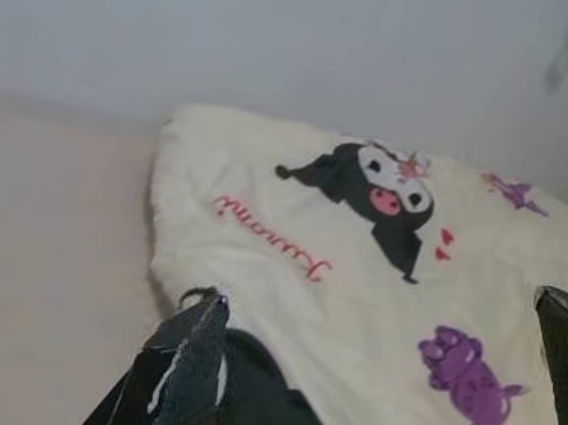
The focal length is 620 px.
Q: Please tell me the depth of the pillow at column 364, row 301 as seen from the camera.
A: 63.5 centimeters
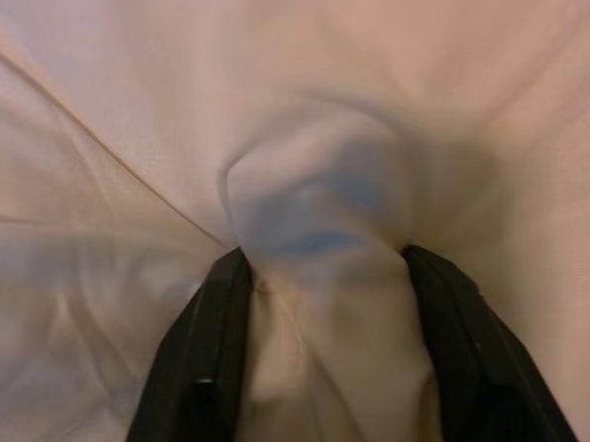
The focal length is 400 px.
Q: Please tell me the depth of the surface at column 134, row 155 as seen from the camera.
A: 10.1 centimeters
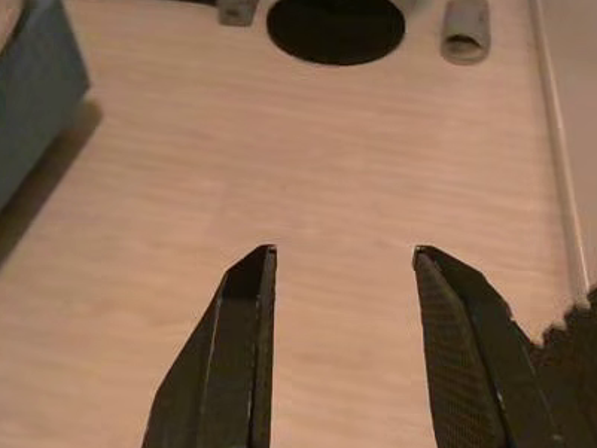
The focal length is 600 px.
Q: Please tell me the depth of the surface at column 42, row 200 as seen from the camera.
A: 107.1 centimeters
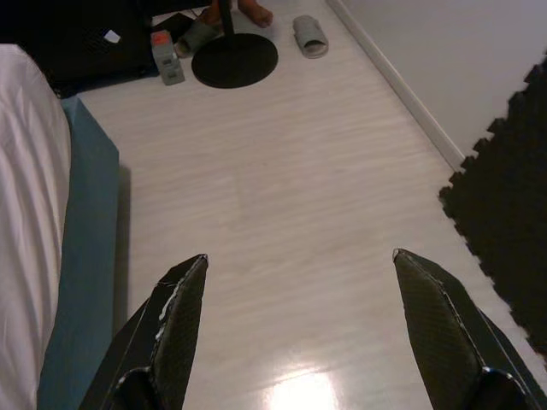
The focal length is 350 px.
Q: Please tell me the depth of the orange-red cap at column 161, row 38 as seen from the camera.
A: 125.3 centimeters
